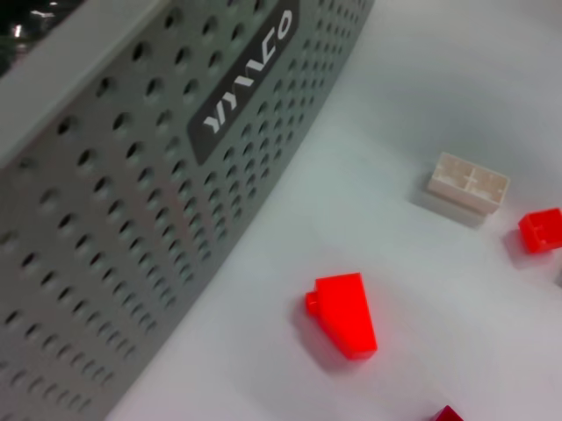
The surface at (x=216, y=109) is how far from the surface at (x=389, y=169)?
I'd say 13.4 centimetres.
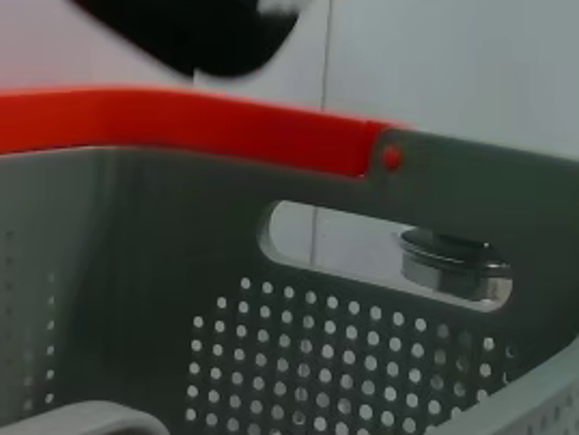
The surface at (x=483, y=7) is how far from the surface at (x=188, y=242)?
I'd say 32.9 centimetres.
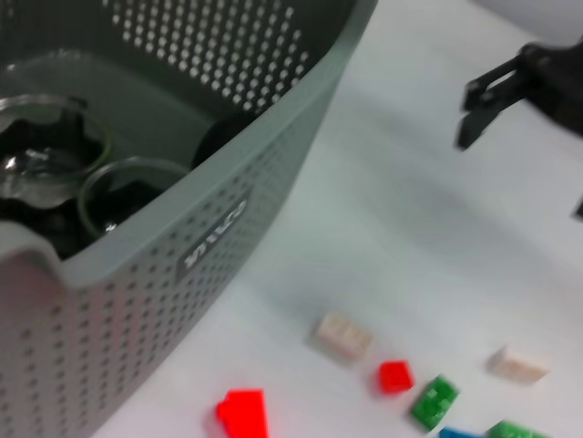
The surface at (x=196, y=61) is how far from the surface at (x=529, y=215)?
I'd say 30.9 centimetres.
